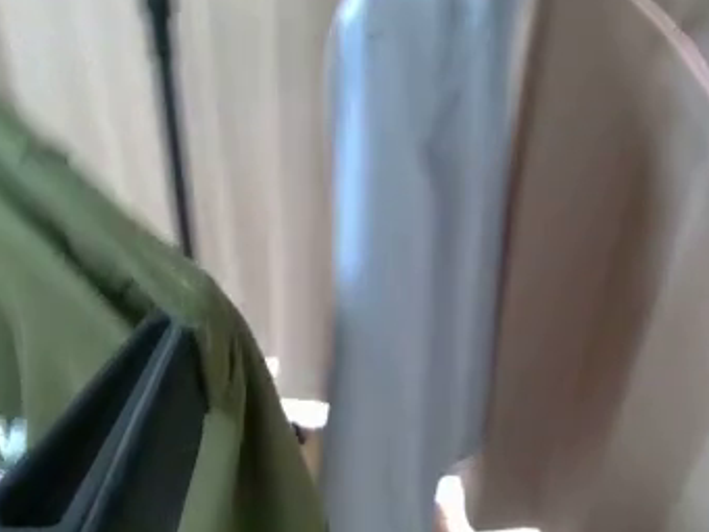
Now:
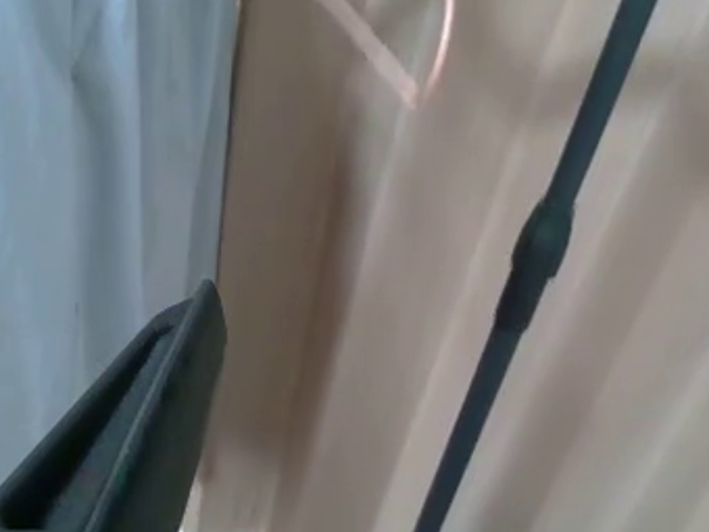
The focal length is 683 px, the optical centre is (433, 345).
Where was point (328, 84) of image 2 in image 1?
[631, 80]
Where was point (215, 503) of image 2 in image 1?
[497, 493]
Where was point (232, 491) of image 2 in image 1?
[513, 481]
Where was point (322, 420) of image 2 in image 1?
[608, 425]
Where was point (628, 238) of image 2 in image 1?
out of view
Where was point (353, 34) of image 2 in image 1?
[662, 23]
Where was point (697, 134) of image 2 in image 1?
out of view
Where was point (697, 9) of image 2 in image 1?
out of view
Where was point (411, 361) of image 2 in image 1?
out of view
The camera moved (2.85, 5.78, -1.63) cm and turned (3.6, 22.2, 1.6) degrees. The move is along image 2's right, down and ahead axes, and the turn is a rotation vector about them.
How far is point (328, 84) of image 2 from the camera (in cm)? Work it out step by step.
Match in image 1: (631, 80)
Lens distortion: small
Without the rotation = (631, 80) rotated by (-3.6, -22.2, -1.6) degrees = (353, 135)
Disparity in y = 135 − 84 = 51 px
Pixels from centre = 135 − 345 = -210 px
Depth = (focal length × move down − pixels from centre × move ahead) ÷ disparity = (683 × 5.78 − (-210) × (-1.63)) ÷ 51 = (3947.74 − 342.3) ÷ 51 = 3605.44 ÷ 51 = 70.7 cm
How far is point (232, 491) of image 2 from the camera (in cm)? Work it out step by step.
Match in image 1: (513, 481)
Lens distortion: small
Without the rotation = (513, 481) rotated by (-3.6, -22.2, -1.6) degrees = (247, 533)
Disparity in y = 533 − 491 = 42 px
Pixels from centre = 533 − 345 = 188 px
Depth = (focal length × move down − pixels from centre × move ahead) ÷ disparity = (683 × 5.78 − 188 × (-1.63)) ÷ 42 = (3947.74 − (-306.44)) ÷ 42 = 4254.18 ÷ 42 = 101.3 cm
